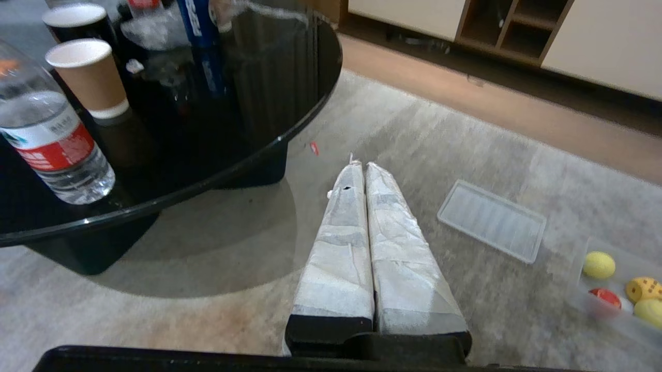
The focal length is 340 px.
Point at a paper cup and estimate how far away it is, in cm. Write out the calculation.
Location: (81, 60)
Edge pixels: (72, 92), (113, 59)
Apparent size = √((113 − 72)² + (92 − 59)²) = 53 px
Real size ≈ 7.6 cm
Distance from the camera = focal length × real size ÷ apparent size = 340 × 7.6 ÷ 53 = 48.8 cm
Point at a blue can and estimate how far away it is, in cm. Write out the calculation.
Location: (196, 21)
Edge pixels: (184, 25), (211, 18)
Apparent size = √((211 − 184)² + (25 − 18)²) = 28 px
Real size ≈ 5.6 cm
Distance from the camera = focal length × real size ÷ apparent size = 340 × 5.6 ÷ 28 = 68.0 cm
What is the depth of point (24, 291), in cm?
78.2
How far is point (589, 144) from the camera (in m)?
1.198
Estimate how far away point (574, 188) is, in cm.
103.8
